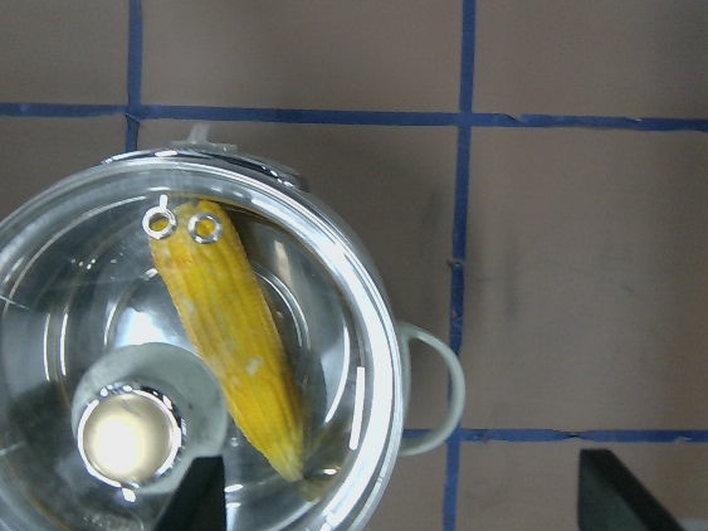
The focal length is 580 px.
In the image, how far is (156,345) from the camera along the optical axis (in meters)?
0.267

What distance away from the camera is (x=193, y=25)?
416 millimetres

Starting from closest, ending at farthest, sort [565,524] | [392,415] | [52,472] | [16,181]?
[392,415]
[52,472]
[16,181]
[565,524]

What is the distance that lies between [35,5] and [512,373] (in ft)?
1.435

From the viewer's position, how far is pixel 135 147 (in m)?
0.422

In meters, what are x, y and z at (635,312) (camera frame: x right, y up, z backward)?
(0.212, -0.035, -0.440)

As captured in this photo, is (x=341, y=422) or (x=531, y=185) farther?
(x=531, y=185)

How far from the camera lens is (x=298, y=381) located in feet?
1.268

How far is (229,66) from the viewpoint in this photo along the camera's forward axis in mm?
419

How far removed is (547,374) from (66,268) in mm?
338

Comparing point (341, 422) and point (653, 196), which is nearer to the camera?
point (341, 422)

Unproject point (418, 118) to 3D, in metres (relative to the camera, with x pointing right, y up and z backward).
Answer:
(0.047, 0.107, -0.425)

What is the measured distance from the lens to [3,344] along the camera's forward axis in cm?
31.9

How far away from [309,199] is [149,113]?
0.614 ft

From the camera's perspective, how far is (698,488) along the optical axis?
0.452m

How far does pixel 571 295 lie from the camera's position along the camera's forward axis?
43.8 cm

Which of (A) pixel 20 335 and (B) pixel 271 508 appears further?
(B) pixel 271 508

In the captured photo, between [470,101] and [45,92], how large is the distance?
30.7 cm

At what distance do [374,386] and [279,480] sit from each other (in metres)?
0.113

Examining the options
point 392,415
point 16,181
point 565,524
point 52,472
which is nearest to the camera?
point 392,415

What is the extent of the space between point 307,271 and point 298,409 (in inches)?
3.39

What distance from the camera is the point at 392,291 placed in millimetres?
433

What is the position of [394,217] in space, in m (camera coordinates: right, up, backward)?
(0.030, 0.036, -0.430)
